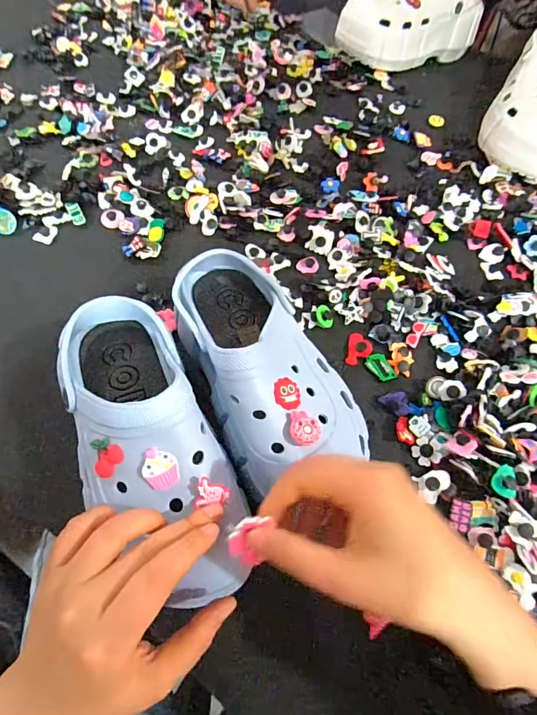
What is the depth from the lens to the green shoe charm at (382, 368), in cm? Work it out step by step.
Opposite edges: (371, 354), (388, 381)
Actual size across the view ≈ 3.3 cm
Size in pixels = √((388 - 371)² + (381 - 354)²) = 32 px
Focal length ≈ 410 px
Distance from the camera = focal length · actual size / size in pixels = 410 · 3.3 / 32 = 42.3 cm
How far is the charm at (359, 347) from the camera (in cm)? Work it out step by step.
Opposite edges: (354, 333), (354, 366)
Actual size across the view ≈ 3.4 cm
Size in pixels = 366 - 333 = 33 px
Distance from the camera = focal length · actual size / size in pixels = 410 · 3.4 / 33 = 42.2 cm
